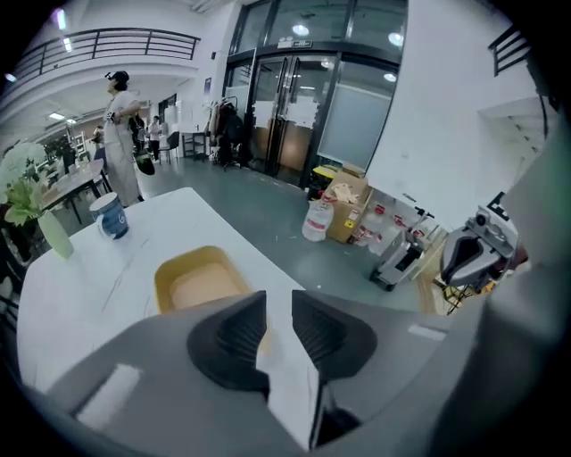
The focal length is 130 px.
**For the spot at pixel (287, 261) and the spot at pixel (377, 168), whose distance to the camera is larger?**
the spot at pixel (377, 168)

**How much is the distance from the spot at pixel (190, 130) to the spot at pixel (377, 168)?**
around 4.15 meters

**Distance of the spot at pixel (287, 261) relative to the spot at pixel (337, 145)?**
around 1.99 meters

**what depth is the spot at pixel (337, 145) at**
around 1.93 meters

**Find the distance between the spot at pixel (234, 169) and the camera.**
around 2.76 meters

